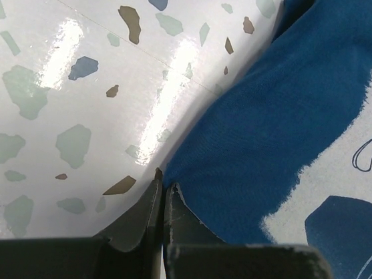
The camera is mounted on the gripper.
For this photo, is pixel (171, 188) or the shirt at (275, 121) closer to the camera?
pixel (171, 188)

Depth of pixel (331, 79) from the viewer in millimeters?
174

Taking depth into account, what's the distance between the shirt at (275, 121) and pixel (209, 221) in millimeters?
73

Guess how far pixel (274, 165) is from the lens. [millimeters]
162

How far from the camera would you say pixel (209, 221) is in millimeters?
153

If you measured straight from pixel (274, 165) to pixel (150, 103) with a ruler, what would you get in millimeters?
85

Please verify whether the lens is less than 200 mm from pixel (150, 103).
Yes.

